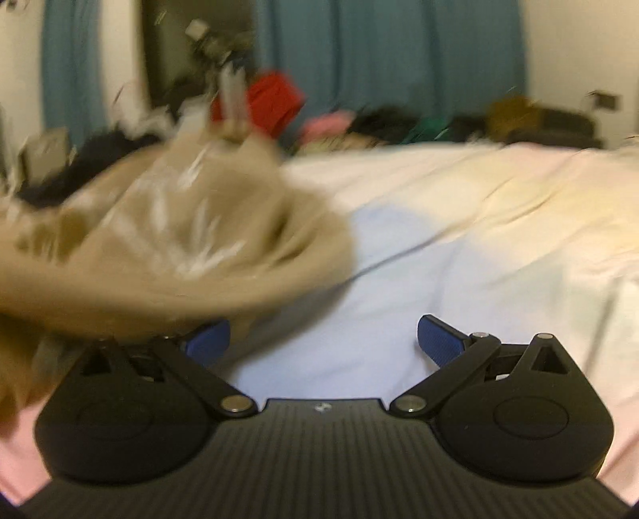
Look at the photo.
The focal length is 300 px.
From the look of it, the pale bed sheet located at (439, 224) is 0.3 metres from the camera.
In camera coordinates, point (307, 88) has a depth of 1.3 metres.
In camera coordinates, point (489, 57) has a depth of 1.3 metres.
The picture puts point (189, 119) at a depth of 1.4 metres.
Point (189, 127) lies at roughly 1.4 metres from the camera.
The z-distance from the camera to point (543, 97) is 1.3 metres.
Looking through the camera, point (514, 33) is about 1.2 metres away.
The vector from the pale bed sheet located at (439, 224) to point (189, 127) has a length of 1.5 metres.
